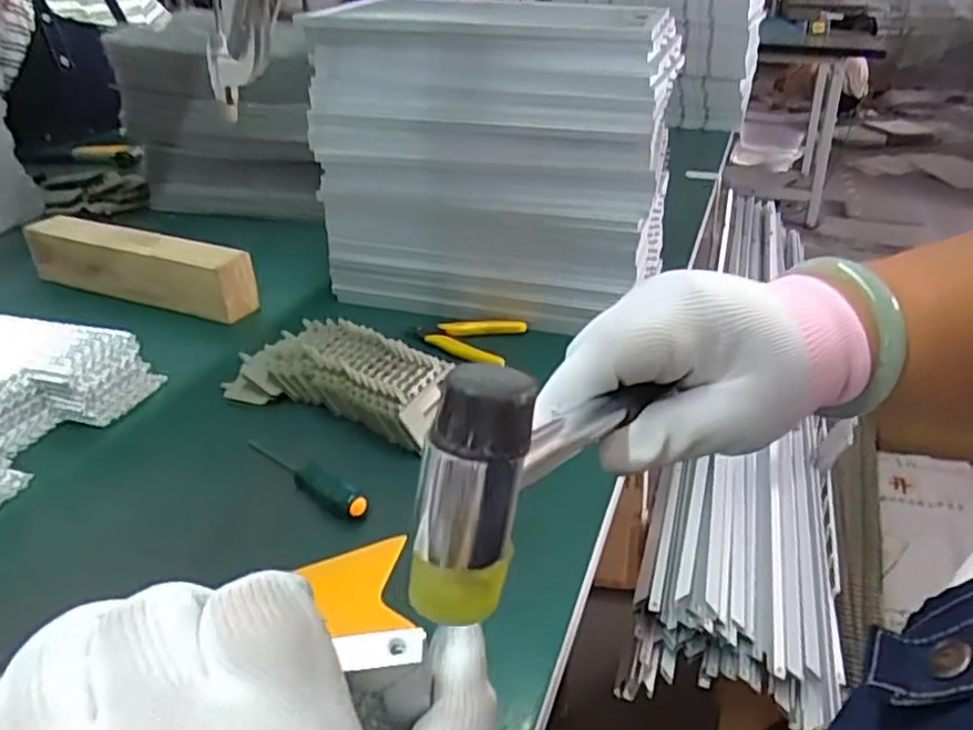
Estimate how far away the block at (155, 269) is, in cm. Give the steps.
Edges: (26, 242), (259, 292)
Actual size across the view ≈ 26.4 cm
Size in the image = √((259 − 26)² + (292 − 242)²) = 238 px
Focal length ≈ 720 px
Distance from the camera = focal length × actual size ÷ size in the image = 720 × 26.4 ÷ 238 = 79.9 cm
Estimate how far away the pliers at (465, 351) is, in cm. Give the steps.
Edges: (417, 330), (528, 330)
Actual size across the view ≈ 11.3 cm
Size in the image = 528 − 417 = 111 px
Distance from the camera = focal length × actual size ÷ size in the image = 720 × 11.3 ÷ 111 = 73.3 cm
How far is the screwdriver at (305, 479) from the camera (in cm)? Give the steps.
Edges: (247, 442), (367, 513)
Actual size across the view ≈ 10.3 cm
Size in the image = √((367 − 247)² + (513 − 442)²) = 139 px
Distance from the camera = focal length × actual size ÷ size in the image = 720 × 10.3 ÷ 139 = 53.4 cm
